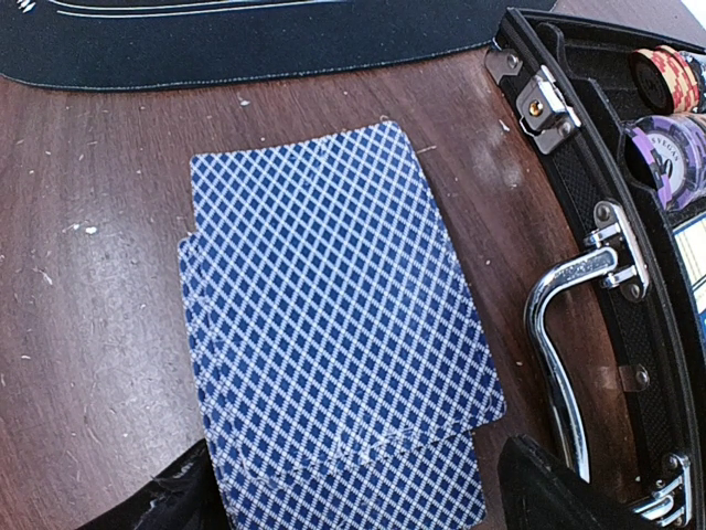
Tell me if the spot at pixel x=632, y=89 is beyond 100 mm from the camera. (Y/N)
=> Y
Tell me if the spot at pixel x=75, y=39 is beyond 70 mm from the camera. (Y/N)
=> Y
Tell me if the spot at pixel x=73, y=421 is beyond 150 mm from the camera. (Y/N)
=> N
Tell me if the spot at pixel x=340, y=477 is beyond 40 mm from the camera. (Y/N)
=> Y
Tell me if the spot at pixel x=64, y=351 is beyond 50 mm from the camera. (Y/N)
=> Y
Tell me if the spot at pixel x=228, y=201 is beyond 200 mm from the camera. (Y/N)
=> N
